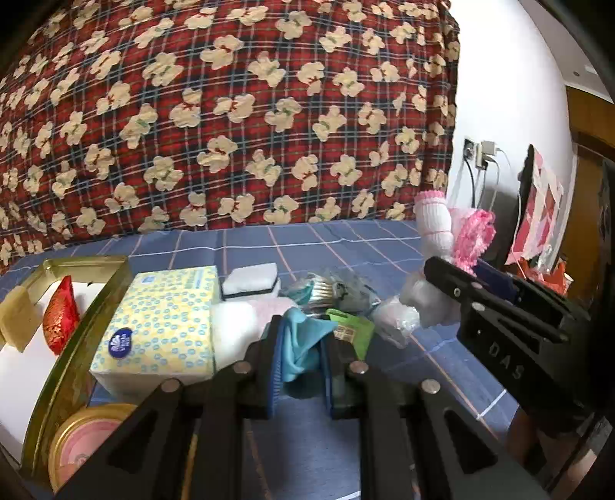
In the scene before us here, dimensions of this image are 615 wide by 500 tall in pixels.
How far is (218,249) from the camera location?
0.38 m

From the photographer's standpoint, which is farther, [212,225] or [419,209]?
[212,225]

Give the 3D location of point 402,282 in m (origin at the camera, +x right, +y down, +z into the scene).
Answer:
(0.151, 0.029, 0.326)

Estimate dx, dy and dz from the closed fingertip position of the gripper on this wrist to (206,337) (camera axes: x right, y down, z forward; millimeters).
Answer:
(-64, 16, 15)

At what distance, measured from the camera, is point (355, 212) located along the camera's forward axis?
0.56 meters

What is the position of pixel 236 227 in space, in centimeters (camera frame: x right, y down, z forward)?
(-13.3, -7.4, 47.5)

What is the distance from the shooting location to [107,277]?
0.24m

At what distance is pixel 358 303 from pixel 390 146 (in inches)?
17.27

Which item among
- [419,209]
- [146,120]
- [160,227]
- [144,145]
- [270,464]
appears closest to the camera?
[270,464]

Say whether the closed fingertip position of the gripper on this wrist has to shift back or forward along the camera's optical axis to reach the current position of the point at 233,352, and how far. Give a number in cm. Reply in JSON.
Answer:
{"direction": "forward", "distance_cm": 2.0}

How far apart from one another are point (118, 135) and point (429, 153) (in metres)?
0.73

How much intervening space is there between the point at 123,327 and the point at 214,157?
0.36 meters

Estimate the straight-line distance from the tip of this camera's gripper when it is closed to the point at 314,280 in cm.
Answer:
10.5

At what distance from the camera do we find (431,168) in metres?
0.54

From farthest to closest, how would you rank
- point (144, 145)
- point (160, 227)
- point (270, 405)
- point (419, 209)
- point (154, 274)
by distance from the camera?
1. point (160, 227)
2. point (144, 145)
3. point (154, 274)
4. point (419, 209)
5. point (270, 405)

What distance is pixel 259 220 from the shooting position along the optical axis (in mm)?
499

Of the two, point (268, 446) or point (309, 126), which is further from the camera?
point (309, 126)

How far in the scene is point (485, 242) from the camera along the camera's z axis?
0.14m

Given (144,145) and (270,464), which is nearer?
(270,464)

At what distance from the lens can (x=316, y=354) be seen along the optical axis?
0.10m

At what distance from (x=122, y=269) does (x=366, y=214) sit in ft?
1.75

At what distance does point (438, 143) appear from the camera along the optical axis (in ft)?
1.62

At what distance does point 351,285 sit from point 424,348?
107 mm

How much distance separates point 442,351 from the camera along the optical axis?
205 millimetres

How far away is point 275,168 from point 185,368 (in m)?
0.42

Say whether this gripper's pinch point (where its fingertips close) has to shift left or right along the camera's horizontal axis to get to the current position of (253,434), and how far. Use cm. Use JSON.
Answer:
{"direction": "left", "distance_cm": 3.2}

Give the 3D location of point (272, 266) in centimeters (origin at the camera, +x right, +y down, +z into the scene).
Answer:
(-3.3, 0.4, 27.3)
